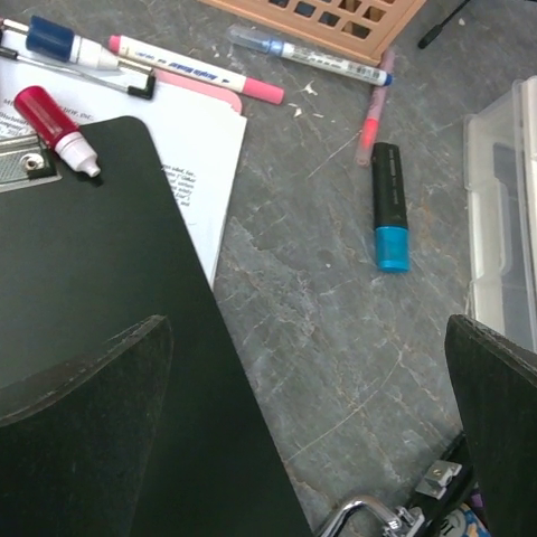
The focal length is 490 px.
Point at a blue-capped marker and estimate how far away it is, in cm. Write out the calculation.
Position in the image: (247, 38)
Endpoints: (227, 31), (390, 83)
Apparent size = sqrt((390 - 227)**2 + (83 - 31)**2) = 171 px
Physical size ~ 13.3 cm
Depth = focal length * physical size / apparent size = 490 * 13.3 / 171 = 38.1 cm
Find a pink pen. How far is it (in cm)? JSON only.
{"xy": [369, 129], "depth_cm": 38.5}
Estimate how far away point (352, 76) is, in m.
0.386
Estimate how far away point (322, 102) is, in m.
0.386
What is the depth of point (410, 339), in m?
0.369
